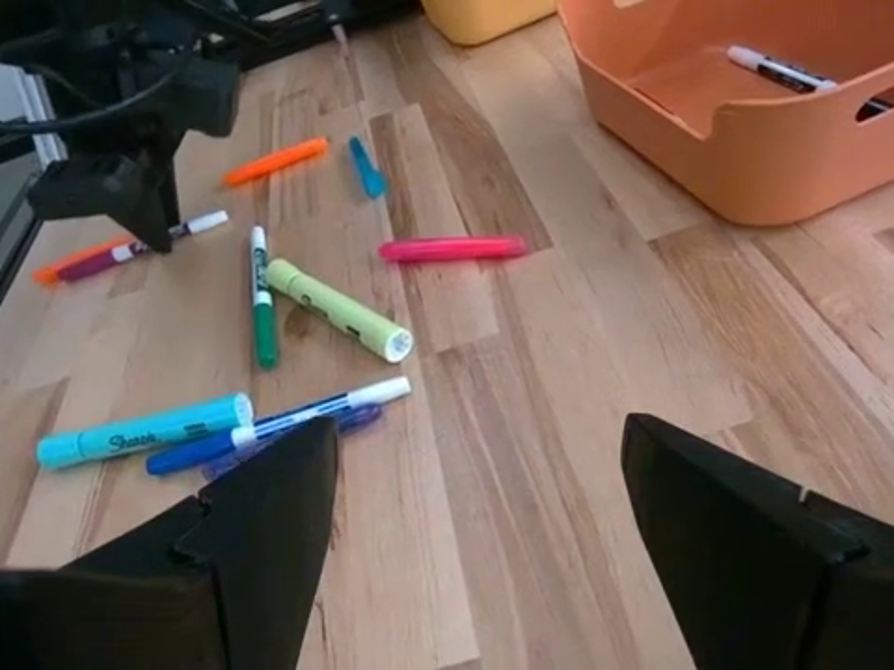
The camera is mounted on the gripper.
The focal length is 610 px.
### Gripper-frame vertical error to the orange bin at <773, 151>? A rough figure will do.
Up by 0.04 m

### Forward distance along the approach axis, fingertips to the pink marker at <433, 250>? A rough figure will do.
0.25 m

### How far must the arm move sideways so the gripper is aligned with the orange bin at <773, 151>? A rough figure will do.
Right by 0.14 m

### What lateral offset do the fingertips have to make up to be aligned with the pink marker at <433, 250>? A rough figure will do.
Left by 0.01 m

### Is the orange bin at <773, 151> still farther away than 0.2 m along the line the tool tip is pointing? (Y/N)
N

